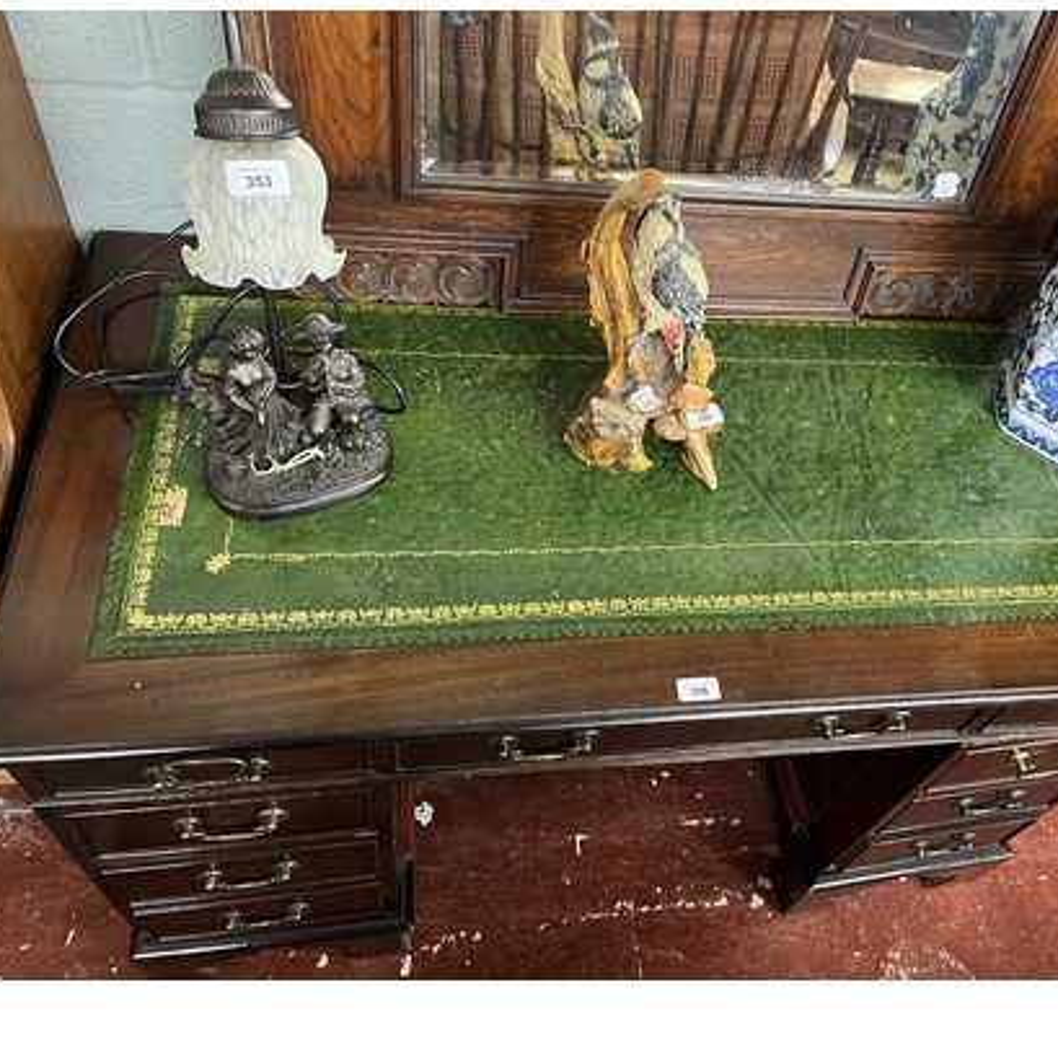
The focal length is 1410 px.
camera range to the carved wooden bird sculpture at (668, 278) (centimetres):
118.7
